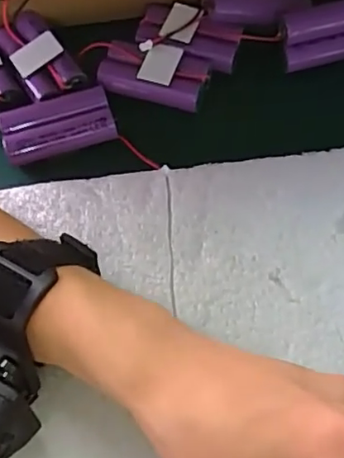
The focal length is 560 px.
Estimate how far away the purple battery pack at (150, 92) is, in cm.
35.2
